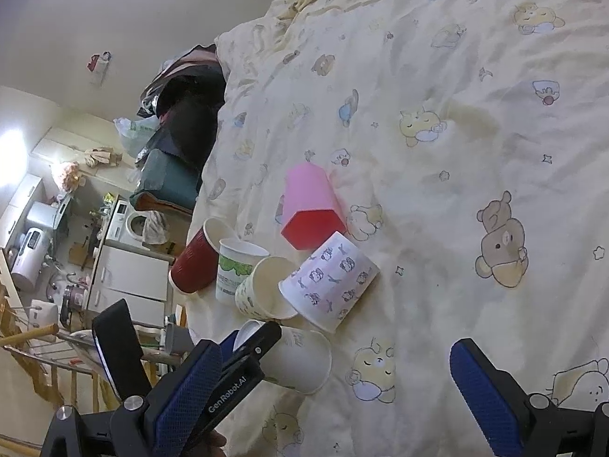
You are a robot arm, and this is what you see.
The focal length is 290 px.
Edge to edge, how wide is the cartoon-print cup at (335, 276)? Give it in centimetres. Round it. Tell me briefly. Width-wise, the cartoon-print cup at (335, 276) comes in at 7 centimetres.
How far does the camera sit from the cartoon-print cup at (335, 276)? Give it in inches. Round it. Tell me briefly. The distance between the lens and the cartoon-print cup at (335, 276) is 9 inches.
